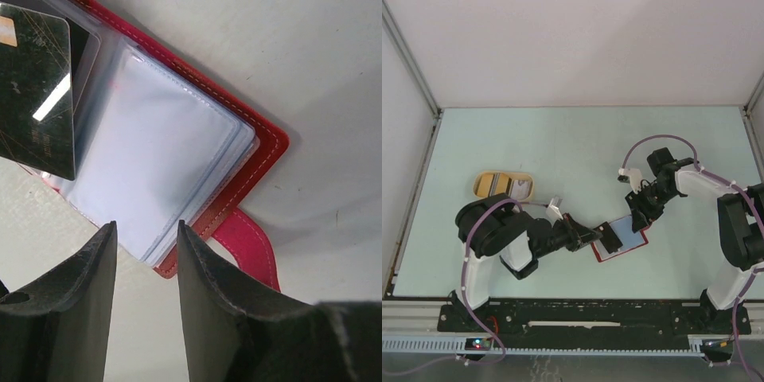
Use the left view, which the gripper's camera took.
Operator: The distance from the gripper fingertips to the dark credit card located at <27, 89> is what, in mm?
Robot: 80 millimeters
